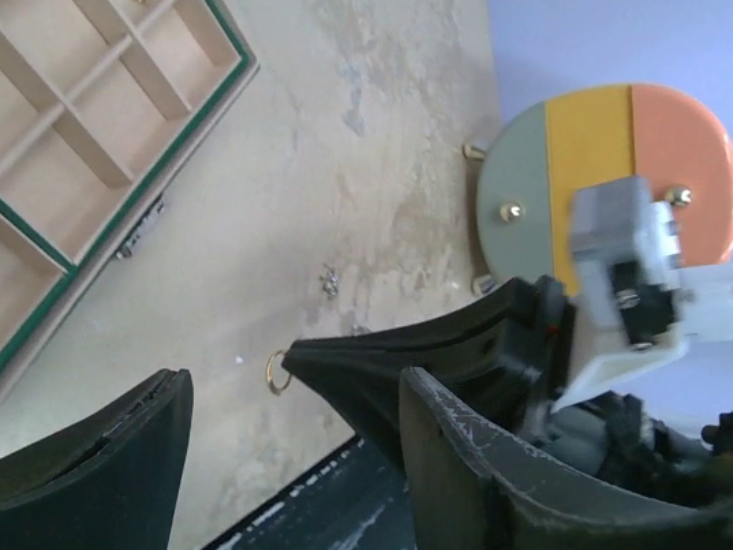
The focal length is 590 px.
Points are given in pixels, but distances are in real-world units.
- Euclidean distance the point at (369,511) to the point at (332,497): 2.1 inches
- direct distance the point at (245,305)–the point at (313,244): 3.3 inches
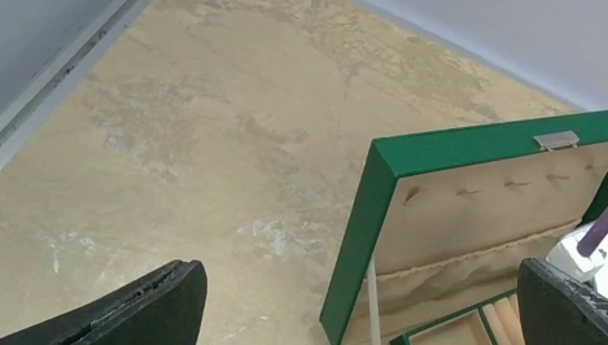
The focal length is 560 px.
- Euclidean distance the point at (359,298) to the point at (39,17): 15.9 inches
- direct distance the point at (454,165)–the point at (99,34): 17.3 inches
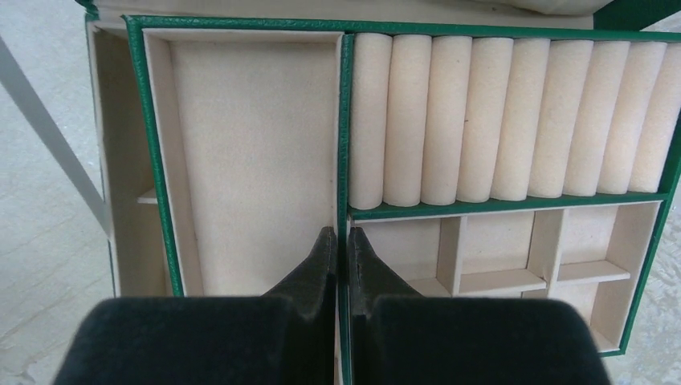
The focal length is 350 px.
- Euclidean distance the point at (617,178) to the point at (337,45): 4.9 inches
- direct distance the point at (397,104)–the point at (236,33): 2.3 inches
